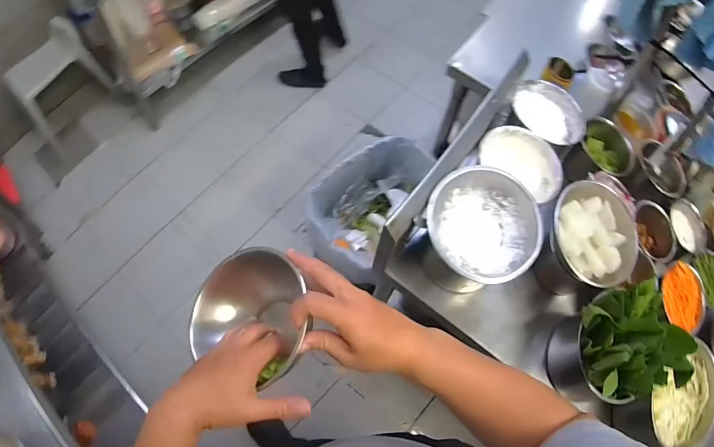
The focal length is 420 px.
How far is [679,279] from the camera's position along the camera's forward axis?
2.060 ft

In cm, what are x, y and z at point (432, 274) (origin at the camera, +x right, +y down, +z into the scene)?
(13.0, 8.7, 70.1)

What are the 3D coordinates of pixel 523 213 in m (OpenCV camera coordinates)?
(0.259, -0.012, 0.613)

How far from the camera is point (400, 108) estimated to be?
180.8 centimetres

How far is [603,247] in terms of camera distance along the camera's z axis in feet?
1.99

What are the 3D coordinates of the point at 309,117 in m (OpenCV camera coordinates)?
(-0.215, -0.496, 1.909)

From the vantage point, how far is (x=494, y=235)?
0.63m

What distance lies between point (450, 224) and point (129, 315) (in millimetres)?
1344

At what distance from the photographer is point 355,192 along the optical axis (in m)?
1.29

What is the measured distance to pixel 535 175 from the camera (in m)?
0.71

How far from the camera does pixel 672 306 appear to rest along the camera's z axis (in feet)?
1.98

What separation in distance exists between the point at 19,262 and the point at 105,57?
100.6cm

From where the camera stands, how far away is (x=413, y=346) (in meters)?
0.40

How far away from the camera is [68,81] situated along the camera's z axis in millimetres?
1718

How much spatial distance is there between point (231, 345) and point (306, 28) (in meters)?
1.67

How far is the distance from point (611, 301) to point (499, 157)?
309 mm

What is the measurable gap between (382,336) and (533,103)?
1.938ft
